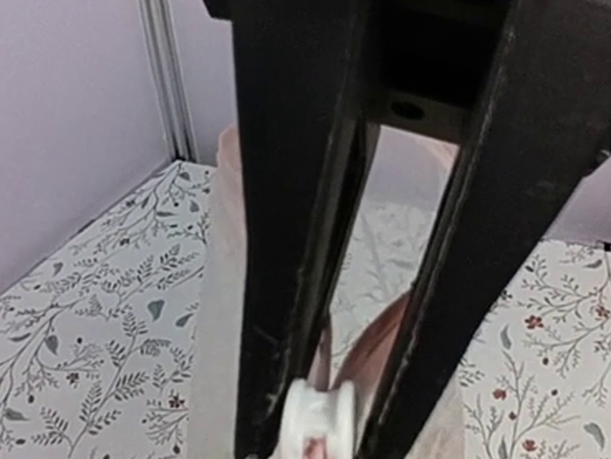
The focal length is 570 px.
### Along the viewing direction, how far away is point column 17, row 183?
63.0 cm.

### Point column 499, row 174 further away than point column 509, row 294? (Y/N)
N.

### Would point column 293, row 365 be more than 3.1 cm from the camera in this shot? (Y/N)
Y.

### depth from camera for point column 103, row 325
56.0 cm.

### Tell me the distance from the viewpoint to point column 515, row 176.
6.6 cm.

